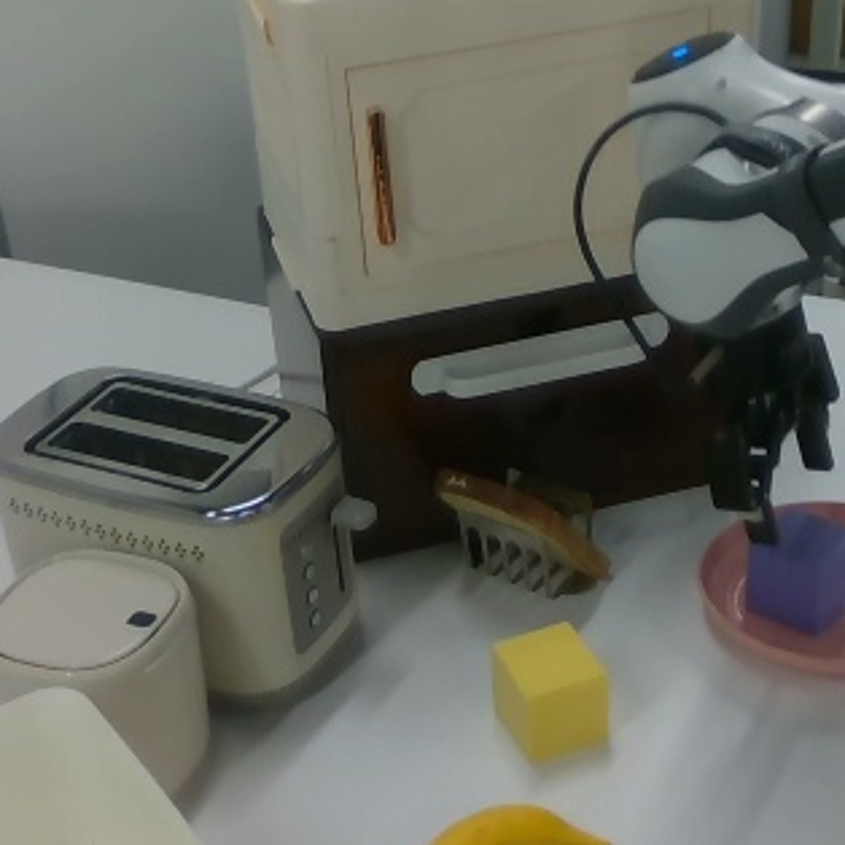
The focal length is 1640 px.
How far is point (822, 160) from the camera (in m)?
0.834
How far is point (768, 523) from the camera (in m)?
1.137
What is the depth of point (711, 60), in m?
0.987
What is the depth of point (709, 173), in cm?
91.9
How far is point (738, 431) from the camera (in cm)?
109.0
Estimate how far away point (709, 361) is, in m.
1.105
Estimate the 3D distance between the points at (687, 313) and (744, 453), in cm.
18.6
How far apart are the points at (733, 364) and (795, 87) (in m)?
0.198
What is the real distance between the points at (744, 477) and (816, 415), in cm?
10.3
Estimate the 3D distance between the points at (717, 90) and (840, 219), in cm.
18.2
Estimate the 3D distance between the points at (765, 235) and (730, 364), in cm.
22.6
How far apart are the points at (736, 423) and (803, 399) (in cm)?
6.6
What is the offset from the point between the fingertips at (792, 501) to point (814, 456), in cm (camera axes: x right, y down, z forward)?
2.1, -3.3, 2.2
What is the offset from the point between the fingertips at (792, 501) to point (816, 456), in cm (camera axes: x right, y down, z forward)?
2.3, -3.3, 2.0
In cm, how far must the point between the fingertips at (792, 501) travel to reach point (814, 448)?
4.7
